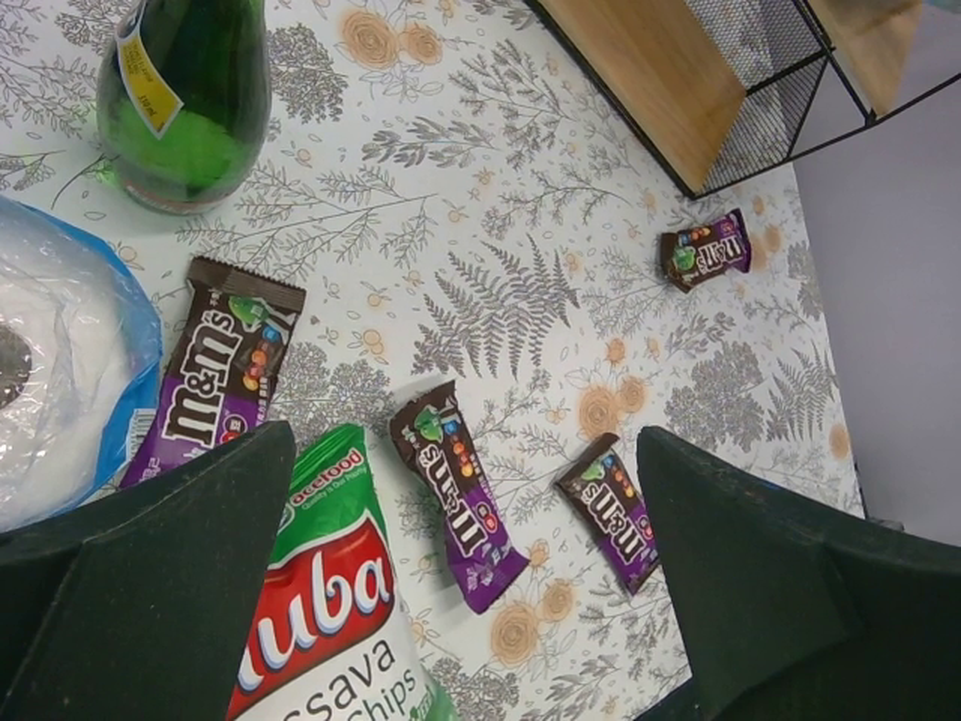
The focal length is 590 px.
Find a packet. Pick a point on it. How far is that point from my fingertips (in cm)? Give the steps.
Where the fingertips would meet: at (463, 437), depth ≈ 14.9 cm
Packet: at (428, 428), depth ≈ 36.2 cm
Forward = object depth - fingertip depth = 36.2 - 14.9 = 21.3 cm
Right of the fingertips ≈ -2.3 cm
Down from the fingertips ≈ 2.0 cm
Straight-line distance = √(forward² + right² + down²) = √(21.3² + (-2.3)² + 2.0²) = 21.5 cm
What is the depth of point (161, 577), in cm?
8.7
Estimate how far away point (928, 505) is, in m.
0.668
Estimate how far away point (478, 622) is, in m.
0.388
